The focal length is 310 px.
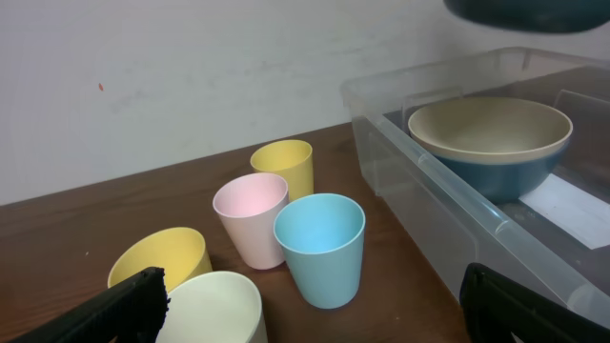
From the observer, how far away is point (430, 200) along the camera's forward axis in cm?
24.3

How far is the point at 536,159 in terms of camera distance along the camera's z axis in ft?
0.985

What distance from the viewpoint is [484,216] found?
167mm

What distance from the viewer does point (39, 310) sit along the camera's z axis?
323mm

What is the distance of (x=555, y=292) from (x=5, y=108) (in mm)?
693

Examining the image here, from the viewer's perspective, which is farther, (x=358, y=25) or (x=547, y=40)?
(x=547, y=40)

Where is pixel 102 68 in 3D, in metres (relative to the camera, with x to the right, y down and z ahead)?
(-0.325, -0.165, 0.486)

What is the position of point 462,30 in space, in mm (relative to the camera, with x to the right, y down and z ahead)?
(299, -273, 589)

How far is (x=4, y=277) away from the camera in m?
0.376

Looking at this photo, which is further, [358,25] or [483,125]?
[358,25]

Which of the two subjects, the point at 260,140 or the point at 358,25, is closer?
the point at 358,25

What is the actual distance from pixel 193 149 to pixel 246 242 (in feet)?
1.107

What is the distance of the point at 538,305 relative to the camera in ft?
0.205

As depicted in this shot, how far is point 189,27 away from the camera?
488 mm

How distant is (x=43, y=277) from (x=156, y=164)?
0.255 m

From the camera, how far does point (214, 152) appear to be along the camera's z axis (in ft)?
1.943

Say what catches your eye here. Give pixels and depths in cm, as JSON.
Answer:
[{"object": "dark blue bowl", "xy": [510, 176], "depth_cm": 31.7}]

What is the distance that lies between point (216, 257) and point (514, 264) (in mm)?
293
